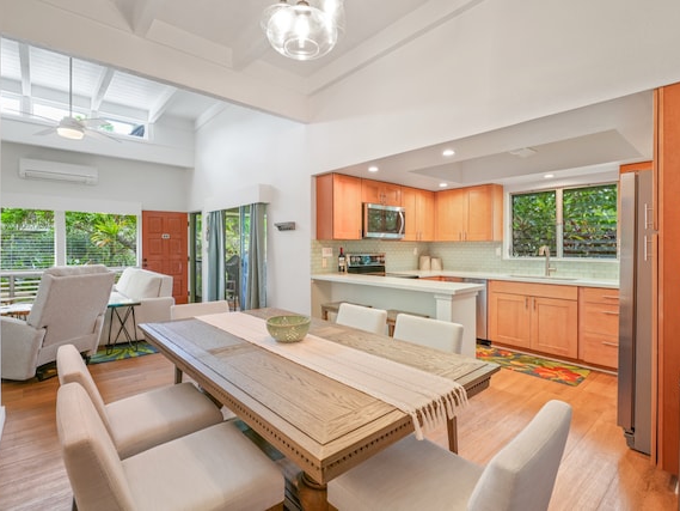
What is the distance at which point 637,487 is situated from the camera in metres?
1.88

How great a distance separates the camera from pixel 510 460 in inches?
31.6

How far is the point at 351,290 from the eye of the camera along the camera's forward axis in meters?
4.01

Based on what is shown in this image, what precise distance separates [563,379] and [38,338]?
15.8 feet

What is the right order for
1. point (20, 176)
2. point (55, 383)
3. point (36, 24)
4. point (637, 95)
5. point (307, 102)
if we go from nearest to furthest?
point (637, 95) → point (36, 24) → point (55, 383) → point (307, 102) → point (20, 176)

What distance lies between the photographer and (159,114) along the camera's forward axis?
6.02 metres

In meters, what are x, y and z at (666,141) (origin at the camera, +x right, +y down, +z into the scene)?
(1.67, -0.58, 1.84)

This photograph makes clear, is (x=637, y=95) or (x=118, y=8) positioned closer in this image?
(x=637, y=95)

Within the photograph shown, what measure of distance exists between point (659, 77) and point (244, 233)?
14.5 feet

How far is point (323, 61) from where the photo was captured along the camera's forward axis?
3634 millimetres

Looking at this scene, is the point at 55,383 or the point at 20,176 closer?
the point at 55,383

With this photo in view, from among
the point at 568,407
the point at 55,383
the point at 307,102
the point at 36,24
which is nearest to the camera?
the point at 568,407

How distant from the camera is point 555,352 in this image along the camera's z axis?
12.5ft

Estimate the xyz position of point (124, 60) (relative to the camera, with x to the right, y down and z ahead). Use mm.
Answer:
(-1759, -1591, 2779)

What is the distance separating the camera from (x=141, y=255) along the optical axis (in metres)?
6.64

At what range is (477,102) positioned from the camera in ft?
8.47

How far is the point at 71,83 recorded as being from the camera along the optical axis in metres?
4.94

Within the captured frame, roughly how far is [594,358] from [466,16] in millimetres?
3355

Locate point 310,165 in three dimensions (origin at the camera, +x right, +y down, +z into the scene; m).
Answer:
(-0.36, -1.05, 4.06)

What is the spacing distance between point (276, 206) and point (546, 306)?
3.39 m

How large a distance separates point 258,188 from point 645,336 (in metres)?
4.02

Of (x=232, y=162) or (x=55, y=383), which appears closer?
(x=55, y=383)

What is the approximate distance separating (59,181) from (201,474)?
21.7ft
